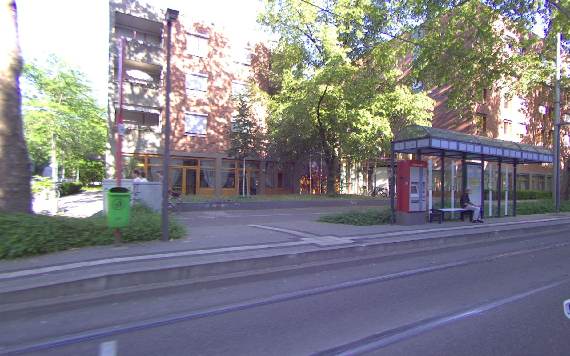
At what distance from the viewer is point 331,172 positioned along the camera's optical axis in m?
22.8

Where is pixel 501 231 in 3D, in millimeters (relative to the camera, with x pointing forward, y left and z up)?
(8702, -6211, -1488)

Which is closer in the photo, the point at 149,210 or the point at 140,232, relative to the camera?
the point at 140,232

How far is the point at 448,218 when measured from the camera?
10.6 meters

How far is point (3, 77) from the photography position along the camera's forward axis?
17.9 feet

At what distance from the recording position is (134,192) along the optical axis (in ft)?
28.6

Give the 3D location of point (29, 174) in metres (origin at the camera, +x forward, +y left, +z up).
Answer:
(5.82, 4.92, 0.06)

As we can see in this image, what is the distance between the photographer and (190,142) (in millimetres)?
23438

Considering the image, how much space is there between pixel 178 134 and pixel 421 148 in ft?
59.0

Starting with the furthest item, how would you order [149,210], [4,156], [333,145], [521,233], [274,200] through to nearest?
1. [333,145]
2. [274,200]
3. [521,233]
4. [149,210]
5. [4,156]

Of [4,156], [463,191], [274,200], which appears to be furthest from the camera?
[274,200]

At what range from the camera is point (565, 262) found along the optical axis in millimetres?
6077

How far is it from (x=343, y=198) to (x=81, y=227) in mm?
15038

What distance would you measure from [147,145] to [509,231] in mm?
21385

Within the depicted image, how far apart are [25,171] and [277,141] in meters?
18.3

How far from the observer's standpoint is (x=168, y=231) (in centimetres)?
669

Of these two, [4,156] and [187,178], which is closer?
[4,156]

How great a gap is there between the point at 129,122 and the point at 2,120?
19.1 meters

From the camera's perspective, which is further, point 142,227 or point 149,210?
point 149,210

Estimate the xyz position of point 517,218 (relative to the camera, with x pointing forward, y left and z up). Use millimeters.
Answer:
(10858, -8331, -1391)

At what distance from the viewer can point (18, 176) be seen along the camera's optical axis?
548 cm

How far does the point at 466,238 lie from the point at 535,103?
148ft

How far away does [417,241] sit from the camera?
6.86m
